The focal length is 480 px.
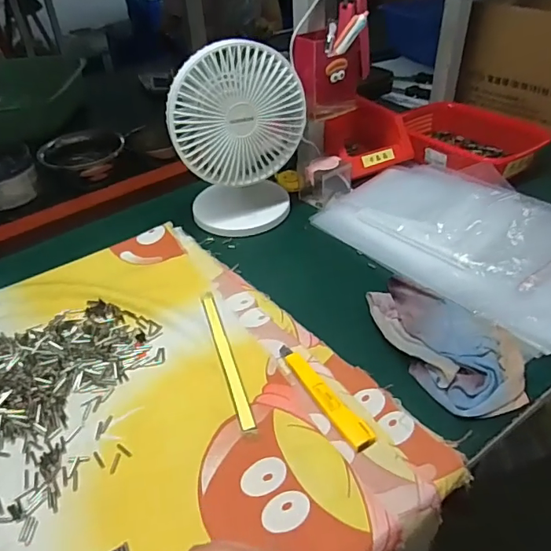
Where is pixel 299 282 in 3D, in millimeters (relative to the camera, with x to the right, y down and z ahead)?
(35, 10, 713)

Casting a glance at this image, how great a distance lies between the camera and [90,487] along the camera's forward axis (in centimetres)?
38.8

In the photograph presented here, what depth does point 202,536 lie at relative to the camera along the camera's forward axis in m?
0.35

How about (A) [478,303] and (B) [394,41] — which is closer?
(A) [478,303]

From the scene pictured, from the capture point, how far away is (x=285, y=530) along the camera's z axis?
1.153ft

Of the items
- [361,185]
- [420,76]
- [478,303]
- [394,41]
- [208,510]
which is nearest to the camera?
[208,510]

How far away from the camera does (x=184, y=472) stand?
1.282 feet

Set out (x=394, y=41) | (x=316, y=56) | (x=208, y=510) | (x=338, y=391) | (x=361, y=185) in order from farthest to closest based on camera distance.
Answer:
(x=394, y=41), (x=361, y=185), (x=316, y=56), (x=338, y=391), (x=208, y=510)

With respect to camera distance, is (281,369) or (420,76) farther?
(420,76)

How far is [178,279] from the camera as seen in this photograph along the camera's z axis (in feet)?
1.91

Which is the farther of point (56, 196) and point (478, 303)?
point (56, 196)

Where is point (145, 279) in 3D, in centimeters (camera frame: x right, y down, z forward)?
(-15.7, 0.5, 58.5)

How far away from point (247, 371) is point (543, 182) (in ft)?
2.73

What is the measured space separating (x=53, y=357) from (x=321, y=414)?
10.61 inches

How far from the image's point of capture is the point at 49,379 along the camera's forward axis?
0.46 m

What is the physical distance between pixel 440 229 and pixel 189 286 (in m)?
0.30

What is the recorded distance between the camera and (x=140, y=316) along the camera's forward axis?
20.97 inches

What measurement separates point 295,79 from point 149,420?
1.326ft

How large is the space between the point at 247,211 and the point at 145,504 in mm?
402

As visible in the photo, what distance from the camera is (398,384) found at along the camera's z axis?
0.46 m

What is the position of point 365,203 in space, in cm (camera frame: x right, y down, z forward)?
(12.5, -9.9, 66.1)

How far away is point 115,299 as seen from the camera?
0.56m

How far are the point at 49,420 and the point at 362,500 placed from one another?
0.28m
